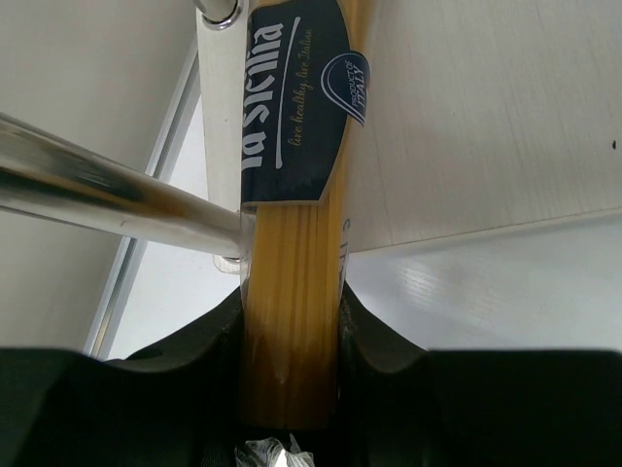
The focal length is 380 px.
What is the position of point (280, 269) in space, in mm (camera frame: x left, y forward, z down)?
(9, 110, 9)

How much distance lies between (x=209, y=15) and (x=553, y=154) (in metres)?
0.218

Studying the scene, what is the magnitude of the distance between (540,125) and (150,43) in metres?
0.327

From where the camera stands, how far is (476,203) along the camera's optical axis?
187 millimetres

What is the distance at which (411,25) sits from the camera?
8.45 inches

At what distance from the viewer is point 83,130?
0.313 m

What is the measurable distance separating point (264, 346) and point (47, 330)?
35.6 cm

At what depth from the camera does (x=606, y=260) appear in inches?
8.80

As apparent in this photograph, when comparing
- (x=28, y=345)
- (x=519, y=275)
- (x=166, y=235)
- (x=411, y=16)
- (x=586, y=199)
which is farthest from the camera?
(x=28, y=345)

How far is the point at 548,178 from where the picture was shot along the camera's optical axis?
17.9 cm

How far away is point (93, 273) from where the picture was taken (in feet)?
1.183

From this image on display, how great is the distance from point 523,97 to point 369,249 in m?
0.108

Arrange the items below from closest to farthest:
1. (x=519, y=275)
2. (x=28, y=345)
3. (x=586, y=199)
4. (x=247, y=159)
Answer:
(x=247, y=159) < (x=586, y=199) < (x=519, y=275) < (x=28, y=345)

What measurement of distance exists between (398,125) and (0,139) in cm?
17.2

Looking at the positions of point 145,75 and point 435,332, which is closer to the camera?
point 435,332

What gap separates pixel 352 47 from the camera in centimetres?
12.6

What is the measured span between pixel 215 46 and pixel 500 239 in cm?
22.4

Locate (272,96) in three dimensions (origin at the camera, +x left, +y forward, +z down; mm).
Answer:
(12, 121, -44)

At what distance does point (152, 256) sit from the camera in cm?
32.4

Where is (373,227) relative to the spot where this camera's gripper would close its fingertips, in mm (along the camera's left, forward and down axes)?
(-39, 51, -22)

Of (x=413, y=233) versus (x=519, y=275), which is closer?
(x=413, y=233)

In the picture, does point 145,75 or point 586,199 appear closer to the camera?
point 586,199

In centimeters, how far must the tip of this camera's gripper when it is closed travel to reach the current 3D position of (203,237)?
5.0

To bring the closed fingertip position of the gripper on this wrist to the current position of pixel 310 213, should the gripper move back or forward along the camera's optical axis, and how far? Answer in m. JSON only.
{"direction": "back", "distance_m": 0.036}

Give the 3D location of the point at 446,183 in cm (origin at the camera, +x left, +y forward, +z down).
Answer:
(-6.9, 19.3, -2.7)

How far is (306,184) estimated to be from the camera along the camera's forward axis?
0.115 meters

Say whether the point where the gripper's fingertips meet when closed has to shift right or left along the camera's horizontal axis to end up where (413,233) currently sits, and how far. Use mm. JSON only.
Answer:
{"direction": "right", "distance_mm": 58}
